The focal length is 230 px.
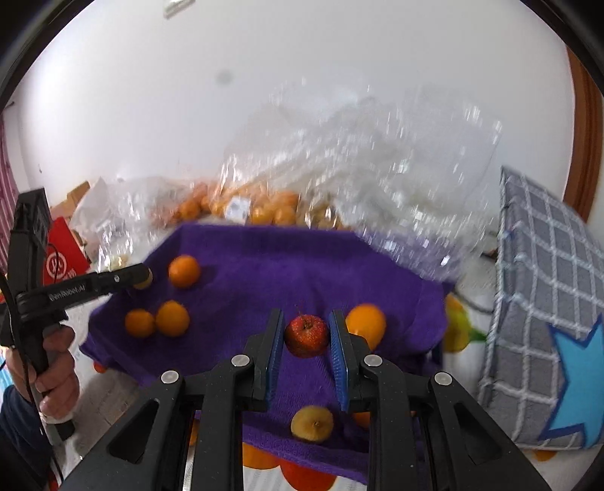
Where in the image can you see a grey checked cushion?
[544,332]

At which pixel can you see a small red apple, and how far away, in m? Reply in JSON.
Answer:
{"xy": [306, 335], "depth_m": 0.110}

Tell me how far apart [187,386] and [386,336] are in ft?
0.498

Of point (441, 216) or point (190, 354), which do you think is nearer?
point (190, 354)

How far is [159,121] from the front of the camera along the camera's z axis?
0.401 m

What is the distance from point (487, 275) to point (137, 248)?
20.52 inches

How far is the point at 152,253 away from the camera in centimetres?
26.1

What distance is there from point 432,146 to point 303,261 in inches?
7.12

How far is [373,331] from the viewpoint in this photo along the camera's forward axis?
156mm

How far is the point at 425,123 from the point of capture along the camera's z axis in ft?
0.511

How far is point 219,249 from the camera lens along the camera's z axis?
0.949 ft

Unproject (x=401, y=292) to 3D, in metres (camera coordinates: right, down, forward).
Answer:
(0.087, 0.032, 0.198)

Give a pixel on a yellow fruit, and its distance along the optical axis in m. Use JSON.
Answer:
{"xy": [312, 424], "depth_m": 0.110}

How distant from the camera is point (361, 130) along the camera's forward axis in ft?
0.806

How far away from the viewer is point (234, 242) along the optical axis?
28.4 cm

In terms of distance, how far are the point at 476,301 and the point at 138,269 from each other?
336 mm

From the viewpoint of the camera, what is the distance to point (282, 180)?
1.137ft

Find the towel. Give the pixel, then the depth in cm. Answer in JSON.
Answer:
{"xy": [287, 257], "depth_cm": 26.7}

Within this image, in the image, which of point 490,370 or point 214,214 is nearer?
point 490,370

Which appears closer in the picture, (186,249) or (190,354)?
(190,354)

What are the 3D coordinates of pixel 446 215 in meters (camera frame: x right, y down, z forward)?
(0.143, -0.043, 0.203)
